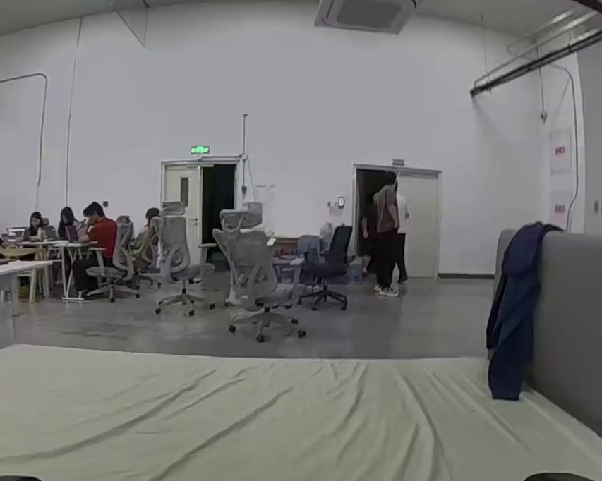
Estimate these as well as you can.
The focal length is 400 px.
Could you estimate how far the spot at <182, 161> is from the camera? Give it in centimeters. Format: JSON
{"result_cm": 708.7}
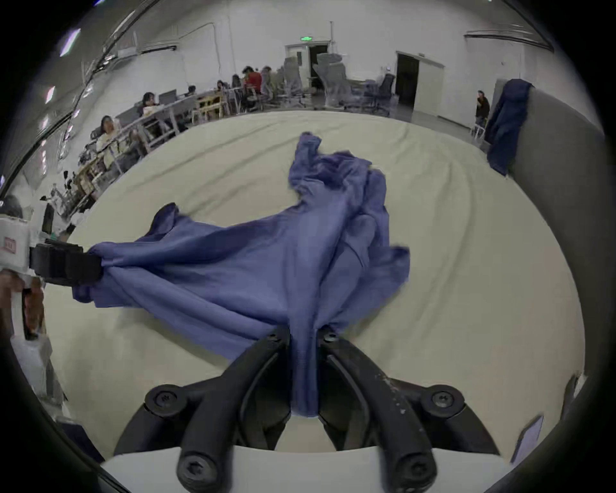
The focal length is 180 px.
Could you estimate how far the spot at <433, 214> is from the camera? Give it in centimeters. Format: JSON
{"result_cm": 25.2}
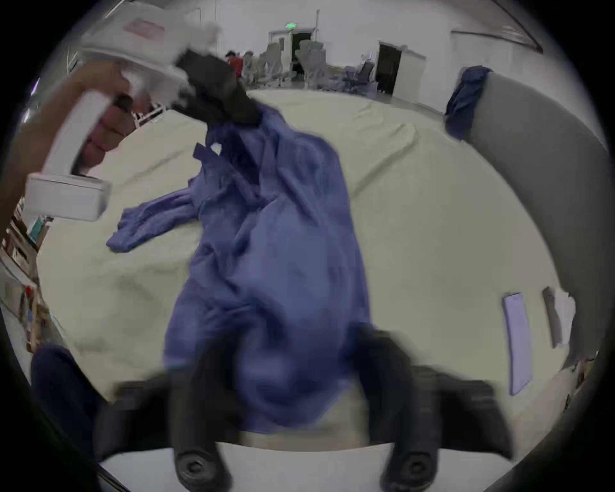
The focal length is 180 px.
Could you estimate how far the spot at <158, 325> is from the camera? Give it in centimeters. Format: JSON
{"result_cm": 13.2}
